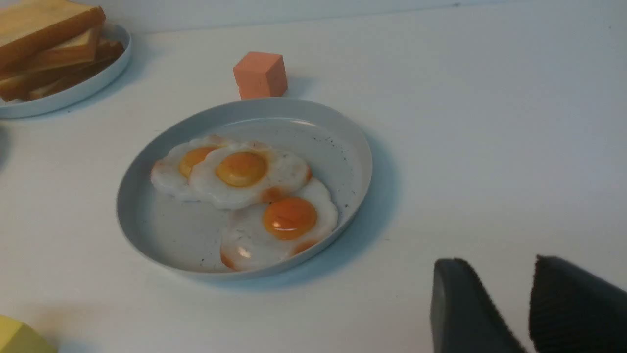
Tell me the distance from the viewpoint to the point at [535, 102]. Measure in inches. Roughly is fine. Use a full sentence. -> The distance between the lens and the point at [535, 102] is 15 in.
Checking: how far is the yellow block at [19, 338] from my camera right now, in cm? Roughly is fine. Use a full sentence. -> The yellow block at [19, 338] sits 23 cm from the camera.
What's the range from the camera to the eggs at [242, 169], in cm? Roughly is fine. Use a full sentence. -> The range from the camera to the eggs at [242, 169] is 34 cm.
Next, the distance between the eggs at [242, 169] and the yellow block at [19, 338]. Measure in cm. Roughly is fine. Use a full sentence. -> The real-world distance between the eggs at [242, 169] and the yellow block at [19, 338] is approximately 17 cm.
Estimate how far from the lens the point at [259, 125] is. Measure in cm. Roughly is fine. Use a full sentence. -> In this image, the depth of the point at [259, 125] is roughly 39 cm.
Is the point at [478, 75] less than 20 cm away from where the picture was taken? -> no
